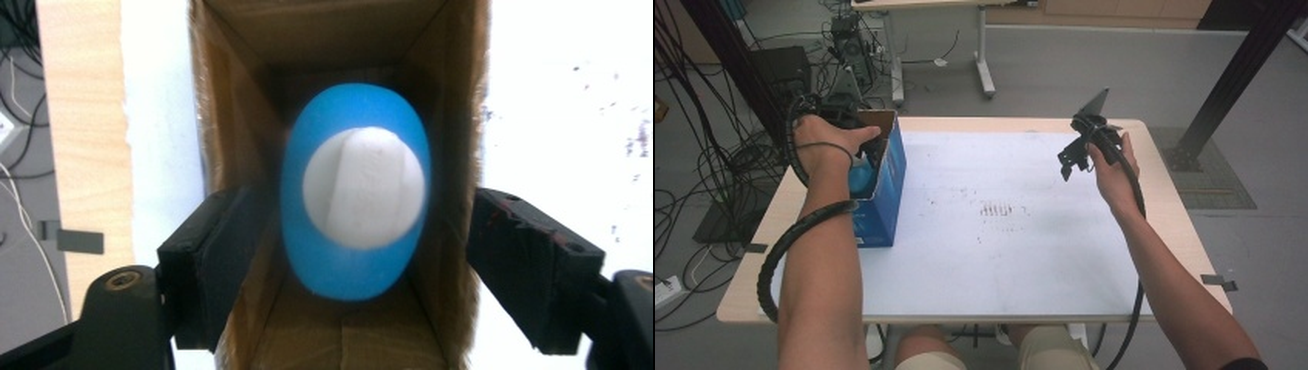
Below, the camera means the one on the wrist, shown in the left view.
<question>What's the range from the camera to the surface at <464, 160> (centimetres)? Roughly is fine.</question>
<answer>13</answer>
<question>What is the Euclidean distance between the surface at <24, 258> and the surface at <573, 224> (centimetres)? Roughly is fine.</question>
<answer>141</answer>
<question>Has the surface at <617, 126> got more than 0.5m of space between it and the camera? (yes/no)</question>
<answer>No</answer>
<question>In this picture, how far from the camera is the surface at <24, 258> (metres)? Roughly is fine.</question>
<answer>1.05</answer>
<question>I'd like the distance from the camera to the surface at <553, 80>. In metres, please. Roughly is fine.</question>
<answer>0.26</answer>
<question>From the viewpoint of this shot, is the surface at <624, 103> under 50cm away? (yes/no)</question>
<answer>Yes</answer>
